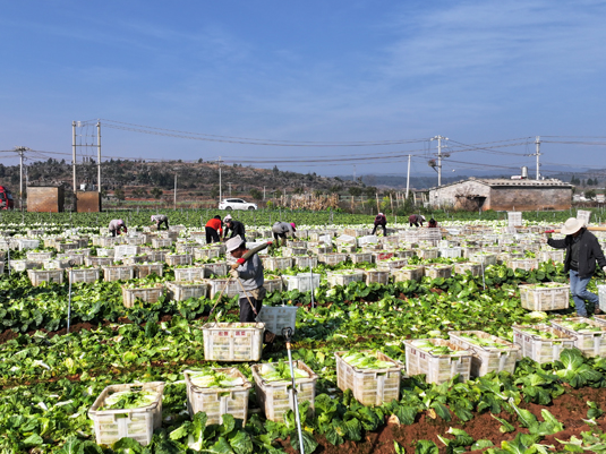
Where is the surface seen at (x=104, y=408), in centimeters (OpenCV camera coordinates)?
(-194, 178, 489)

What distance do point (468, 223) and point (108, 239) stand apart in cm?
2106

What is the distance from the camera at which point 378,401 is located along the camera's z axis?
19.1ft

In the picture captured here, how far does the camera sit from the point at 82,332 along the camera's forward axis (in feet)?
28.9

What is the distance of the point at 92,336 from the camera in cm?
861

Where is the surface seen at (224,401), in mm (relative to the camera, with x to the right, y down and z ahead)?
(-802, 1784, 5167)

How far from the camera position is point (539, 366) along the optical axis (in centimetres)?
684

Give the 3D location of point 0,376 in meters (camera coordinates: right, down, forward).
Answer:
(-4.23, 2.09, 6.90)

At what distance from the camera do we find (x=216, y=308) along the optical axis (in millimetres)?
10063

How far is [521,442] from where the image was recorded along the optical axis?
4900mm

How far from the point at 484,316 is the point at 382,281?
2642 mm

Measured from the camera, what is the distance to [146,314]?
938cm

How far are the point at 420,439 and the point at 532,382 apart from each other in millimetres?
1941

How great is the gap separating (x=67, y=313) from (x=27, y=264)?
5.63 metres

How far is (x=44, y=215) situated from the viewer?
39.4 meters

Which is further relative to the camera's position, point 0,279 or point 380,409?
point 0,279

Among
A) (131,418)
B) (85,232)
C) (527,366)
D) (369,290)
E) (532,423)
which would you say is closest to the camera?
(131,418)

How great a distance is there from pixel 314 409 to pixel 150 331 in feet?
14.0

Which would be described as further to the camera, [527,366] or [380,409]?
[527,366]

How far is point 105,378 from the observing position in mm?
6721

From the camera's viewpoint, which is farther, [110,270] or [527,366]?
[110,270]

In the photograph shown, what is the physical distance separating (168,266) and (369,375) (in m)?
10.1

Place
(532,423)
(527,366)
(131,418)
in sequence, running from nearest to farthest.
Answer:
(131,418) → (532,423) → (527,366)
